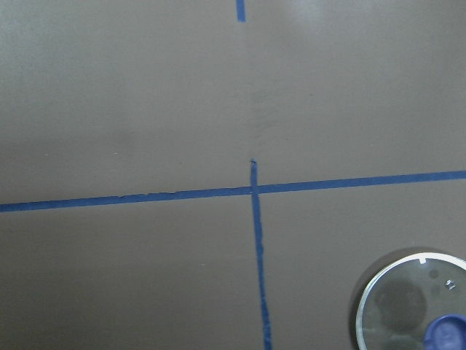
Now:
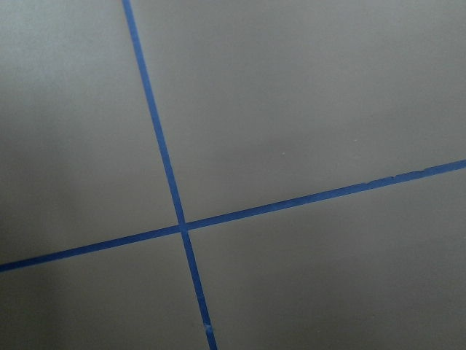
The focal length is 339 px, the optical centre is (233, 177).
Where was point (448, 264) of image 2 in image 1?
[184, 288]
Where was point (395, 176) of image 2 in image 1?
[147, 194]
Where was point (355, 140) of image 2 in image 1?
[116, 153]
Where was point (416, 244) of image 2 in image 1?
[157, 264]
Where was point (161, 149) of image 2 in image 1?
out of view
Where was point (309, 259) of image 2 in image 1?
[55, 263]
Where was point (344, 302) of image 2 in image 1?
[81, 312]
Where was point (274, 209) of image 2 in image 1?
[30, 208]
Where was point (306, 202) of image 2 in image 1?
[60, 206]
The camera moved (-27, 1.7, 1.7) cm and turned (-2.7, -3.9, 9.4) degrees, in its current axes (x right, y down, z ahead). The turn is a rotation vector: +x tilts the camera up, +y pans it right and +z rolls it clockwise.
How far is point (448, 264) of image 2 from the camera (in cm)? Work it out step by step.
In image 1: (184, 288)
Lens distortion: small
With the camera's turn undone = (184, 288) rotated by (2.7, 3.9, -9.4) degrees = (225, 275)
Disparity in x = 225 − 448 = -223 px
Pixels from centre = 225 − 233 = -8 px
Depth = (focal length × move right − pixels from centre × move ahead) ÷ disparity = (339 × (-27) − (-8) × 1.7) ÷ (-223) = (-9153 − (-13.6)) ÷ (-223) = -9139.4 ÷ (-223) = 41.0 cm
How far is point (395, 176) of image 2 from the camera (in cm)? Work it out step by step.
In image 1: (147, 194)
Lens distortion: small
With the camera's turn undone = (147, 194) rotated by (2.7, 3.9, -9.4) degrees = (174, 190)
Disparity in x = 174 − 395 = -221 px
Pixels from centre = 174 − 233 = -59 px
Depth = (focal length × move right − pixels from centre × move ahead) ÷ disparity = (339 × (-27) − (-59) × 1.7) ÷ (-221) = (-9153 − (-100.3)) ÷ (-221) = -9052.7 ÷ (-221) = 41.0 cm
